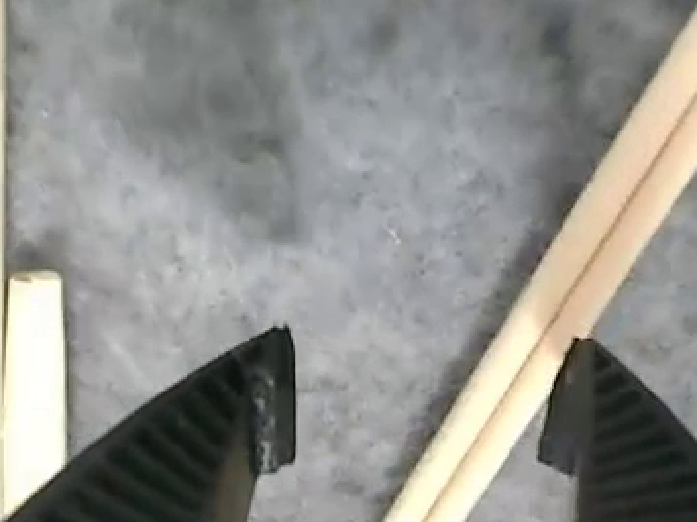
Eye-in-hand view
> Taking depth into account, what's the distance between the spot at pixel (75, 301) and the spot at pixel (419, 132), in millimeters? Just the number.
61
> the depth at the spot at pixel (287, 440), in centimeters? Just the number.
12.0
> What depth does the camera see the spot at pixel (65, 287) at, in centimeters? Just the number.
14.1
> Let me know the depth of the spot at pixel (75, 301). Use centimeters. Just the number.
14.3
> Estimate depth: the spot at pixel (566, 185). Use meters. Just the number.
0.128
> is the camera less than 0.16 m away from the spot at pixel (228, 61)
Yes
